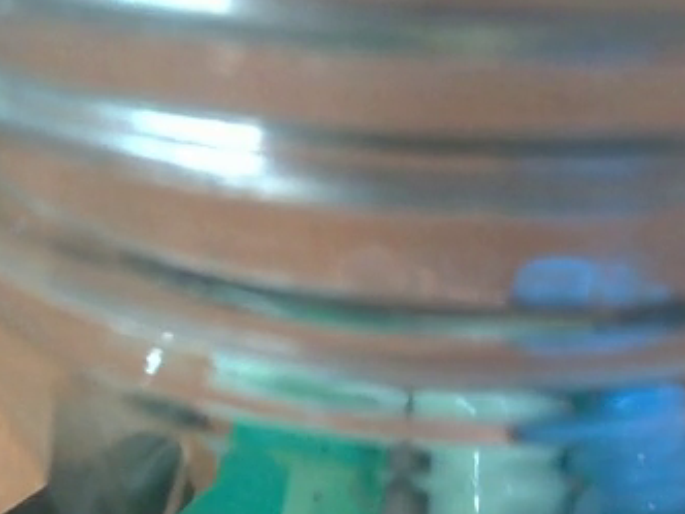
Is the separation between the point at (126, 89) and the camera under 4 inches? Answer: no
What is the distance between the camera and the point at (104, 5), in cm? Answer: 22 centimetres
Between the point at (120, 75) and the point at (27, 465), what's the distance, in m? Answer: 0.10 metres
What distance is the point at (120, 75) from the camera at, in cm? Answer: 20 centimetres
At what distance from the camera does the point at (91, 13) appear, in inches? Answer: 9 inches
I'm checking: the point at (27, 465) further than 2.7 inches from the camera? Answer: yes
